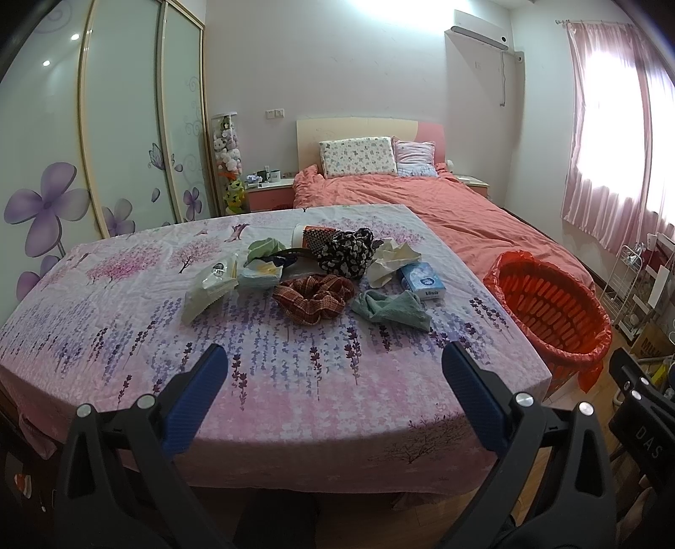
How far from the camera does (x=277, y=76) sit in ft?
6.075

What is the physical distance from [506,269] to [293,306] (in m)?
0.409

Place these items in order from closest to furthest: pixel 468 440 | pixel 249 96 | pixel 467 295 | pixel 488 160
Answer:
pixel 468 440 → pixel 467 295 → pixel 249 96 → pixel 488 160

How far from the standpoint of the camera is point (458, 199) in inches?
65.20

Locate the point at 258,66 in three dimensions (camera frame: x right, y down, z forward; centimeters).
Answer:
(-73.3, -196.7, 176.3)

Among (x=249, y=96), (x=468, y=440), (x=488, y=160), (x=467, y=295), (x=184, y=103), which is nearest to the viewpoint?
(x=468, y=440)

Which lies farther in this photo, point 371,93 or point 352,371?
point 371,93

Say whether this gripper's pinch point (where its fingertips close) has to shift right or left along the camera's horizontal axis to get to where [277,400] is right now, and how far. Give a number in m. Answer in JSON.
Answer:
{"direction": "left", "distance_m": 0.056}

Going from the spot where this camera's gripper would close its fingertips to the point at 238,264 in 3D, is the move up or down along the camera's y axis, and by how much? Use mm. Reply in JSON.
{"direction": "up", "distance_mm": 54}

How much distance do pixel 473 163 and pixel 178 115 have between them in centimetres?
300.4

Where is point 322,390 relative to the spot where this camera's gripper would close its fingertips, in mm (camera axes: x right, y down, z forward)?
(-13, 74, 104)

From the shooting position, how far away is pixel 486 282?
392 mm

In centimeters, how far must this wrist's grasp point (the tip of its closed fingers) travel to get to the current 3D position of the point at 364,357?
15.0

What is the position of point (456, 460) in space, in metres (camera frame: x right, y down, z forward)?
(0.133, 0.204, 0.212)

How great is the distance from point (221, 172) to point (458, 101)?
2571 millimetres

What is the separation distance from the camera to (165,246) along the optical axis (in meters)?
0.521

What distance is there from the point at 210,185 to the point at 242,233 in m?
2.105

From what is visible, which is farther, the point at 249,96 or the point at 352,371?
the point at 249,96

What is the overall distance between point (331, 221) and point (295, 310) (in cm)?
33.2

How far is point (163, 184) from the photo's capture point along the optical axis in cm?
139.9

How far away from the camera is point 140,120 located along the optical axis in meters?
1.007

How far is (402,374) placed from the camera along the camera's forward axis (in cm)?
24.6

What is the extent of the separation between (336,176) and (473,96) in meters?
1.934

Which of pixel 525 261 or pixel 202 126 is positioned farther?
pixel 202 126

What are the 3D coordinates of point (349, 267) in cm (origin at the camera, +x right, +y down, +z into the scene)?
(1.7, -1.2, 35.0)

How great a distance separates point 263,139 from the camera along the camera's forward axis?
2172 millimetres

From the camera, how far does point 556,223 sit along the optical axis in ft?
6.617
